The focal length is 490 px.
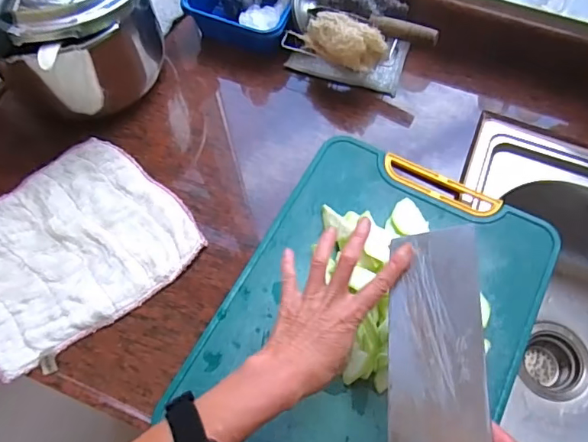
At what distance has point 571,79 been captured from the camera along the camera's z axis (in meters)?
0.609

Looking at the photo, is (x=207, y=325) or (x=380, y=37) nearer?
(x=207, y=325)

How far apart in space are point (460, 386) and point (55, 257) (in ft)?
1.461

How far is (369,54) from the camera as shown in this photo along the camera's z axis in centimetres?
61.1

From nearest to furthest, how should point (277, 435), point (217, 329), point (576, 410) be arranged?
point (277, 435) → point (217, 329) → point (576, 410)

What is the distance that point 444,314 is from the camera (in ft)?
1.298

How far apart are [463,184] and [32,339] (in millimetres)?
511

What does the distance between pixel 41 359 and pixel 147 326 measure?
0.351 feet

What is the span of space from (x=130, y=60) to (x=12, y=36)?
0.483 ft

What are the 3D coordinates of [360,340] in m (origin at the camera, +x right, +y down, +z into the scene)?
(0.065, 0.117, 0.479)

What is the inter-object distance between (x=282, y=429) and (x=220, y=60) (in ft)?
1.615

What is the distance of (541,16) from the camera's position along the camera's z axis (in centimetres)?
61.8

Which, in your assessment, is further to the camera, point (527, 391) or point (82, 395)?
point (527, 391)

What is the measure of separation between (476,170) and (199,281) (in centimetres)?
36.1

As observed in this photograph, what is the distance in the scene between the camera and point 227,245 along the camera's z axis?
569mm

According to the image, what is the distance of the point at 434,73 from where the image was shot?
26.59 inches

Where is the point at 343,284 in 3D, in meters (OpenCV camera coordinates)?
(0.043, 0.055, 0.426)

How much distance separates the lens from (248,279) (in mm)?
543

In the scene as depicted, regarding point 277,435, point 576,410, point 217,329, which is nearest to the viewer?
point 277,435

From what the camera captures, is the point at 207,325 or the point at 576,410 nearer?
the point at 207,325

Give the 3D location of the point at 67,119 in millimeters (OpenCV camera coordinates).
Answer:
(-291, -130, 651)

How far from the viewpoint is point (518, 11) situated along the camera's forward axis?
24.45 inches

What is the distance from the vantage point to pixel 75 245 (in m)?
0.568
